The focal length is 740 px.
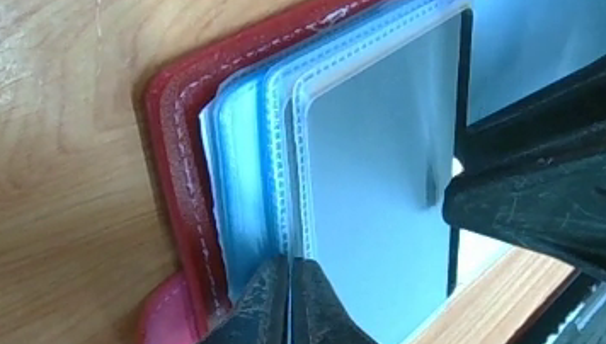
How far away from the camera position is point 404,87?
0.15 metres

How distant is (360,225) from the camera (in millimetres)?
158

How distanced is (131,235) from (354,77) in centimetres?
5.0

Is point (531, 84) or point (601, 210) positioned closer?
point (601, 210)

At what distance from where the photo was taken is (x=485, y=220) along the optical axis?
0.566 ft

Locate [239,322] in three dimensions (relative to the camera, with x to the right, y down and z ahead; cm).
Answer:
(-0.9, 2.1, 10.4)

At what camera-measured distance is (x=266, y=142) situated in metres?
0.13

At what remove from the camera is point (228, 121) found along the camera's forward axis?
0.12 m

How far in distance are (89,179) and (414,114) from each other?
7.3 centimetres

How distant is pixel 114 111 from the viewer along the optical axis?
4.59 inches

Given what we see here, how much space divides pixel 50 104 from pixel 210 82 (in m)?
0.03

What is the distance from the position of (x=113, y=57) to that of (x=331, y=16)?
1.78 inches

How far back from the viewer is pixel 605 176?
155mm

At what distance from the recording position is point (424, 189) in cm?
17.4

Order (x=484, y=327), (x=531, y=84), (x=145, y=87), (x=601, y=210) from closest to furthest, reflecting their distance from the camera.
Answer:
(x=145, y=87) < (x=601, y=210) < (x=531, y=84) < (x=484, y=327)

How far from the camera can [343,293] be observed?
16.4 cm

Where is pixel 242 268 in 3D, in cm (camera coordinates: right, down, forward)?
(-1.1, 1.8, 13.9)

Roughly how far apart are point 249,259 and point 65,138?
43mm

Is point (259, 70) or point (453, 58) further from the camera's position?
point (453, 58)

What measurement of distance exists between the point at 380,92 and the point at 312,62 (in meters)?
0.02

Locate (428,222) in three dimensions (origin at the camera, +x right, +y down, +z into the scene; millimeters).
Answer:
(31, 12, 181)

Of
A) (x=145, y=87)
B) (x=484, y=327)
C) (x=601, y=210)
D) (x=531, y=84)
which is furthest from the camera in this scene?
(x=484, y=327)

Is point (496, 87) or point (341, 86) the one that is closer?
point (341, 86)
